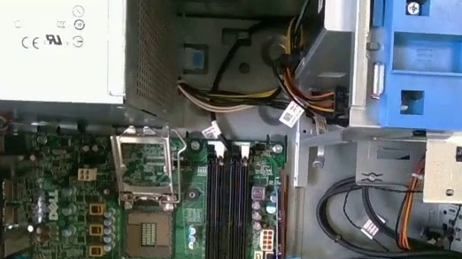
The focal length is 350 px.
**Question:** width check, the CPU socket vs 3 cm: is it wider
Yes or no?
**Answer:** Yes.

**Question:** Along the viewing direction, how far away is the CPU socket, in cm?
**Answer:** Roughly 30.9 cm.

